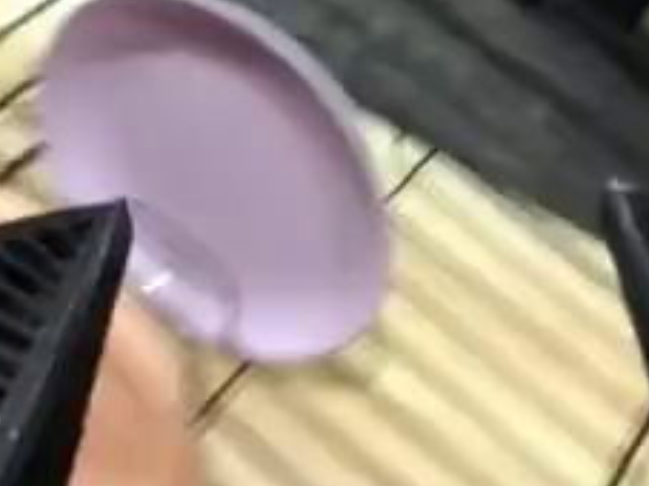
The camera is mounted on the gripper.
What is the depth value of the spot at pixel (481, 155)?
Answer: 165.3 cm or so.
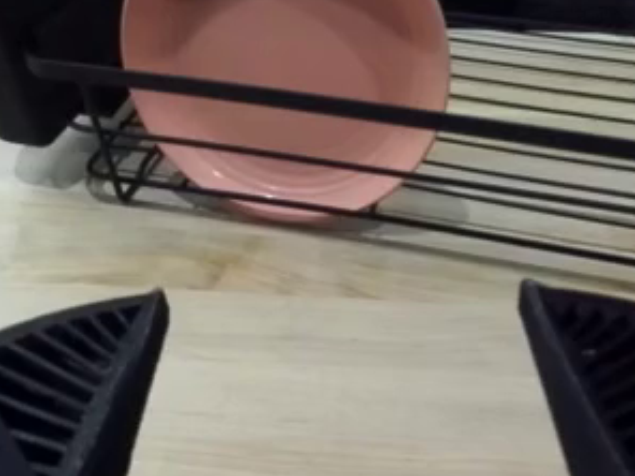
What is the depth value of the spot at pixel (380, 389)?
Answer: 35.8 cm or so.
